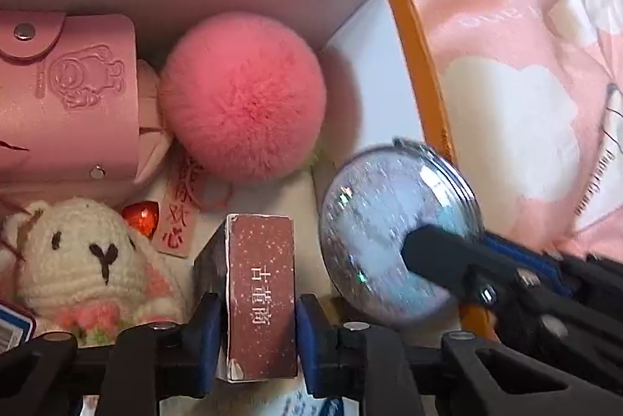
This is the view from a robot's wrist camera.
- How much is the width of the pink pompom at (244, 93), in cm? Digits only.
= 8.2
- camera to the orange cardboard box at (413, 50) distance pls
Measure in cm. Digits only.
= 20.4
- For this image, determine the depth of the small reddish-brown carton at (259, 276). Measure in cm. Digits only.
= 14.2
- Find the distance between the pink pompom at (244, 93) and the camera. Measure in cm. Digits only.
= 21.1
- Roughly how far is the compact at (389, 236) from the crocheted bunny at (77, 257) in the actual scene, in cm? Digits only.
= 12.1
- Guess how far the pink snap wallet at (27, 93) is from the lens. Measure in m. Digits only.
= 0.185
